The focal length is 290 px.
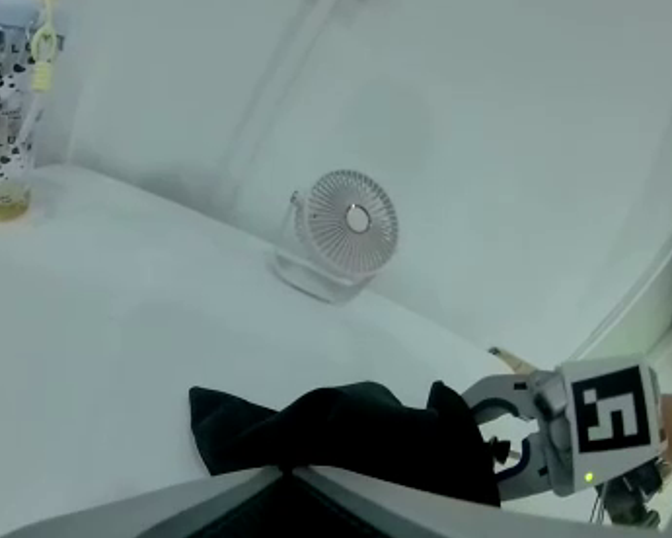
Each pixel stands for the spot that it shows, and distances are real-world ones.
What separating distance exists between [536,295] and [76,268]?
1198mm

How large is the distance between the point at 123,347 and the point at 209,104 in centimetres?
41.1

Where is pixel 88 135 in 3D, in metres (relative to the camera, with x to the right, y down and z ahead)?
(-0.387, -0.238, 0.371)

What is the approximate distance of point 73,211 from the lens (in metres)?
0.272

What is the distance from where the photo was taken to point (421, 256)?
2.310 feet

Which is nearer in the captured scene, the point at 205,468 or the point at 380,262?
the point at 205,468

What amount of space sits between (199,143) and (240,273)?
0.254 metres

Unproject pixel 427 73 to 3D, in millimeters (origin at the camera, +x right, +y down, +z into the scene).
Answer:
(171, -357, 500)

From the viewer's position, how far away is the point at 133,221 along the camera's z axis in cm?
32.9

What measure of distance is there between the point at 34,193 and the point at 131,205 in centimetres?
13.3

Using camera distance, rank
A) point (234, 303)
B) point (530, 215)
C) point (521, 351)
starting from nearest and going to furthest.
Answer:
1. point (234, 303)
2. point (530, 215)
3. point (521, 351)

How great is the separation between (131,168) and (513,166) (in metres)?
0.790

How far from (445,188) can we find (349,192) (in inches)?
12.66

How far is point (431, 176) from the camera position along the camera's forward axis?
60.7 cm

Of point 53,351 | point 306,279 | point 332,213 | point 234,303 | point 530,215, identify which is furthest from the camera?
point 530,215

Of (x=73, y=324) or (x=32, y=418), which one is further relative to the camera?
(x=73, y=324)

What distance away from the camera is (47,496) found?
7.6 centimetres

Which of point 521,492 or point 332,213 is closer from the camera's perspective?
point 521,492

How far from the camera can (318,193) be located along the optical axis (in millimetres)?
382

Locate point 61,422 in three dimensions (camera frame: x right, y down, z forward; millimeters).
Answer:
(-158, 84, 111)

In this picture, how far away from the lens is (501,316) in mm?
944

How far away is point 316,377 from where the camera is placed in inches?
11.24

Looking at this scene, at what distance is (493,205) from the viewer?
696 mm
